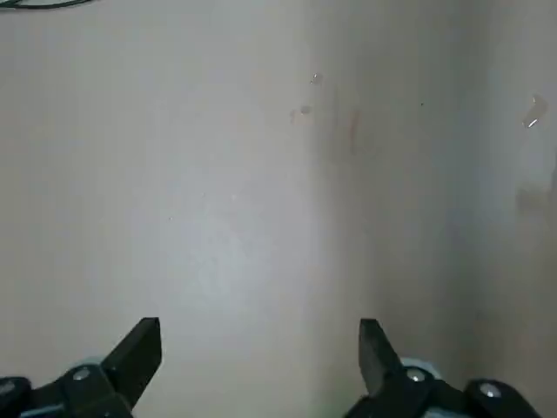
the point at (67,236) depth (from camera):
58.2 cm
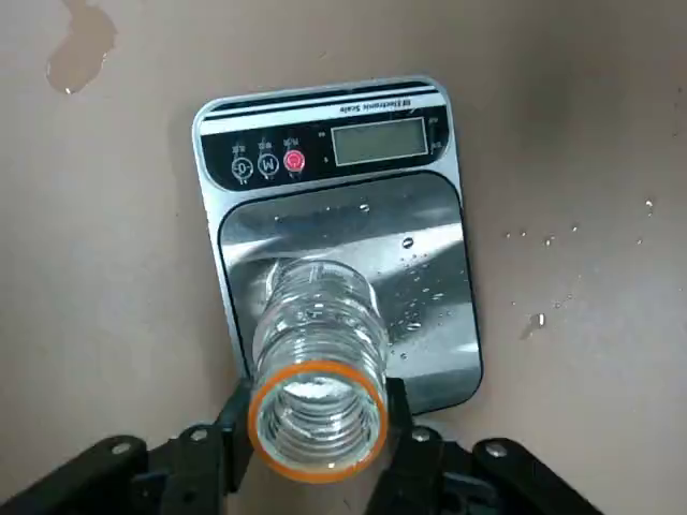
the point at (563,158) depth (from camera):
26.7 cm
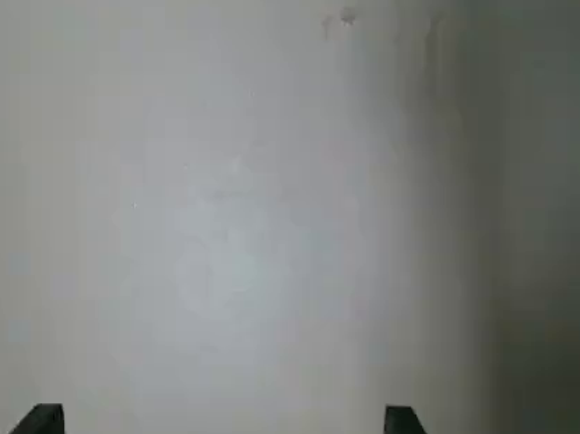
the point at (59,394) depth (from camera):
61.7 cm
